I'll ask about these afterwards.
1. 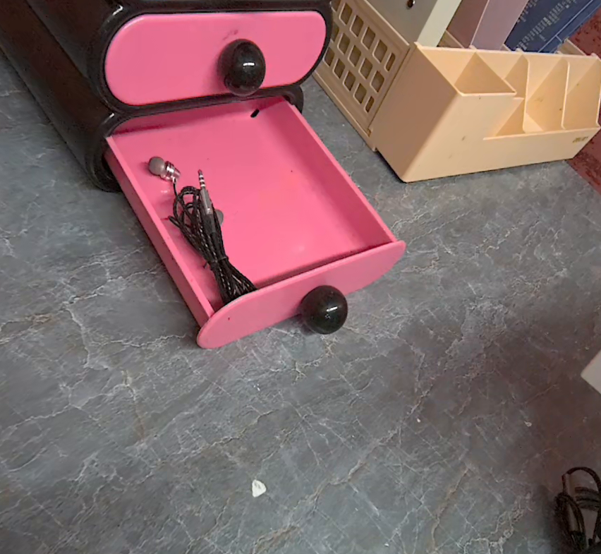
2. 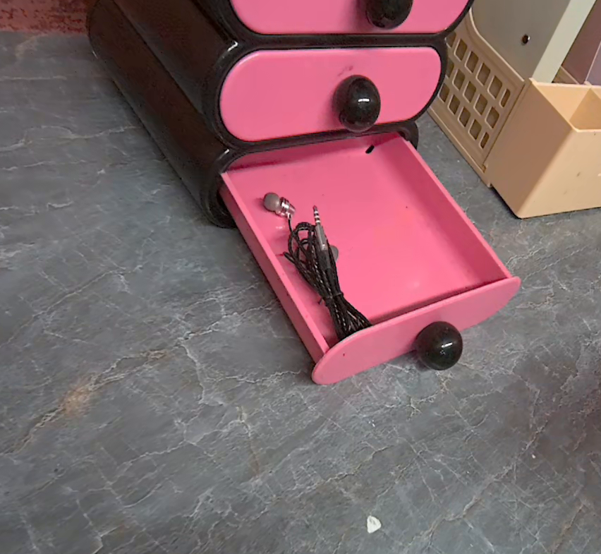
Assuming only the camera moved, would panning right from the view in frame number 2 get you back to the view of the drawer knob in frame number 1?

yes

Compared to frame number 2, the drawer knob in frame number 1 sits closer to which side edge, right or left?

left

